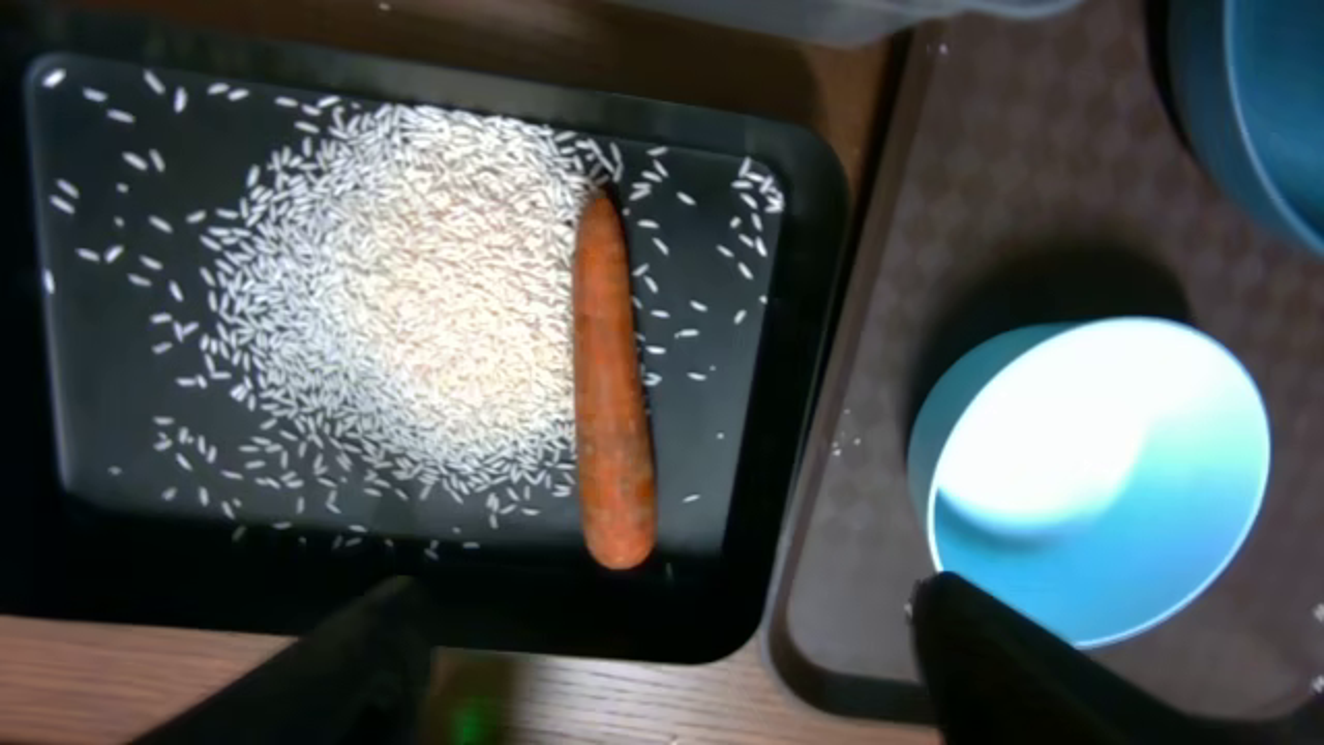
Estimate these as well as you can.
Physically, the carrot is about 5.0 inches in length.
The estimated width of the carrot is 0.9 inches.
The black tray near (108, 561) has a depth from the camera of 9.7 inches.
